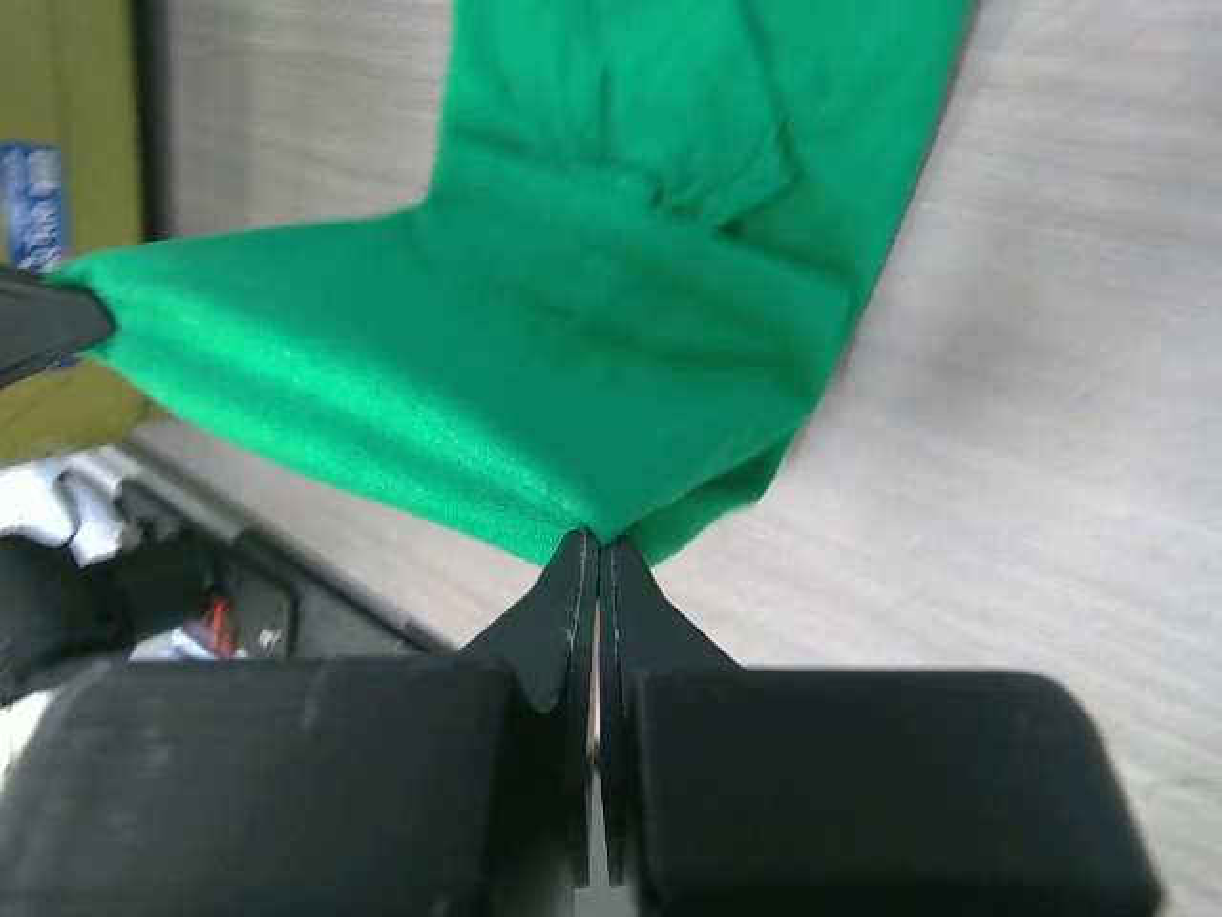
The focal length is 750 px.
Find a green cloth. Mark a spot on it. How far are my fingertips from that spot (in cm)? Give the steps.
Where the fingertips would meet: at (599, 548), depth ≈ 14.9 cm
Green cloth: at (718, 253), depth ≈ 27.3 cm
Ahead = object depth − fingertip depth = 27.3 − 14.9 = 12.4 cm
Right of the fingertips ≈ 4.1 cm
Down from the fingertips ≈ -9.3 cm
Total distance = √(ahead² + right² + down²) = √(12.4² + 4.1² + (-9.3)²) = 16.0 cm
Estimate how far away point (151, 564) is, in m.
0.479
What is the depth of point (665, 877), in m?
0.030
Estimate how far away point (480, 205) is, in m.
0.324
